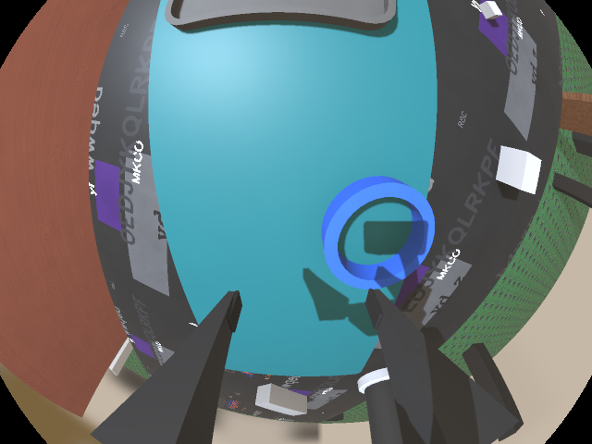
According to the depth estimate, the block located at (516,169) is 4.6in from the camera.
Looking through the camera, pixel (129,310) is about 9.9in away.
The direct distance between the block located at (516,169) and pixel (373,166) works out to 6.4in.
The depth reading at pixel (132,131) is 5.6in.
